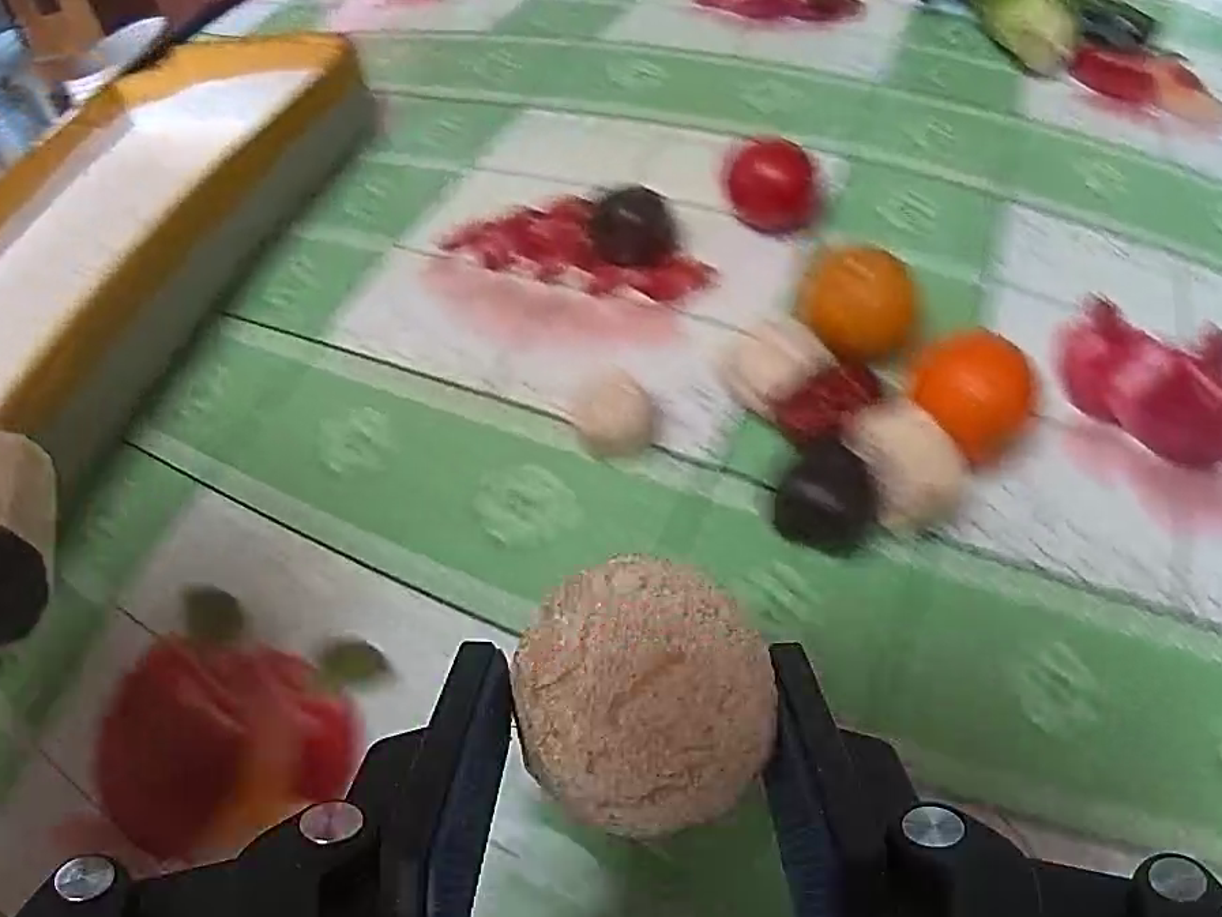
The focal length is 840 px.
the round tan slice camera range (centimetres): 9.8
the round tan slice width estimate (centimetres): 3.3
